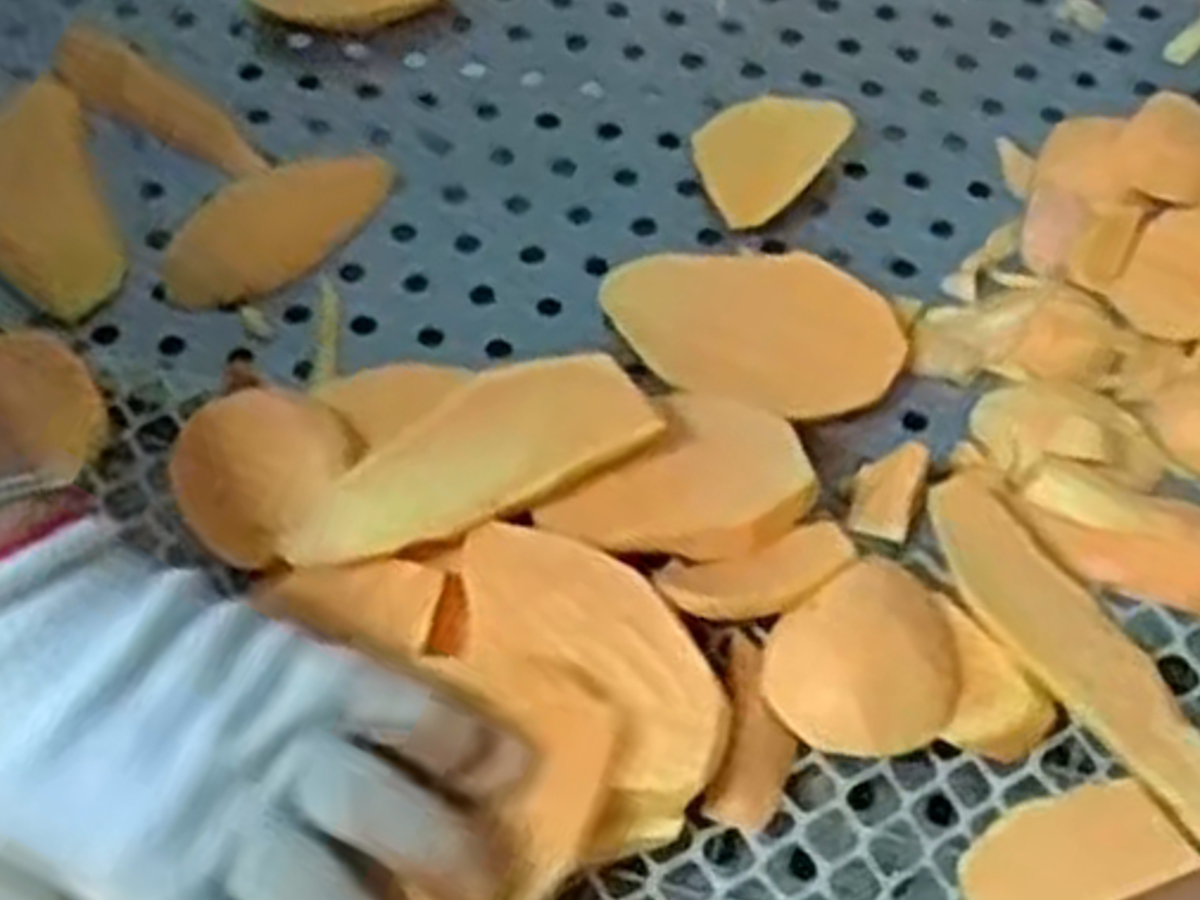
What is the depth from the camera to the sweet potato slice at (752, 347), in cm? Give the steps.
Opposite edges: (603, 279), (906, 364)
Physical span across the view ≈ 12.2 cm
Span in pixels = √((906 − 603)² + (364 − 279)²) = 315 px
Focal length ≈ 1790 px
Depth = focal length × physical span / span in pixels = 1790 × 12.2 / 315 = 69.3 cm
